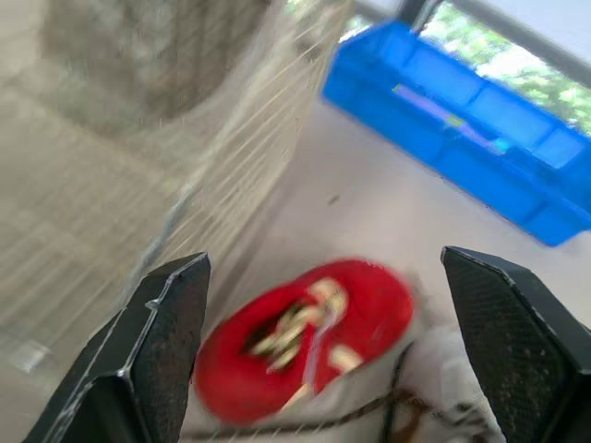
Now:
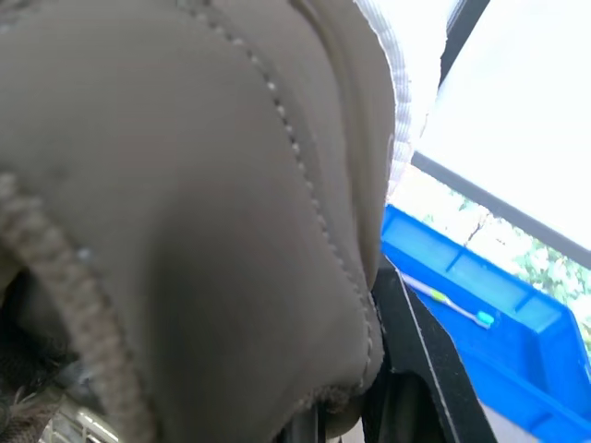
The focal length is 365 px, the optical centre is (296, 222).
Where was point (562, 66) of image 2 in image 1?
out of view
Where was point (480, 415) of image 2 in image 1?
on the gripper
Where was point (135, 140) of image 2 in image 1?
out of view
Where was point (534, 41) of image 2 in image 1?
out of view
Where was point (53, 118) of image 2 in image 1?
out of view
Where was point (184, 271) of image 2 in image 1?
out of view
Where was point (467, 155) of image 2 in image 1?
out of view
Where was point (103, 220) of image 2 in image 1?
out of view
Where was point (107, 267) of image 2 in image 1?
out of view
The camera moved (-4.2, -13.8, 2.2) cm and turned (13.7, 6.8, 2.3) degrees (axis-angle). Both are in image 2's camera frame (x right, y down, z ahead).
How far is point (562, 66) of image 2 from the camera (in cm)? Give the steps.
In image 1: out of view, so can't triangulate
Estimated depth ≈ 63.7 cm
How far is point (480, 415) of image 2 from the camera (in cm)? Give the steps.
In image 1: it moves with the camera, so can't triangulate
Estimated depth ≈ 5.5 cm
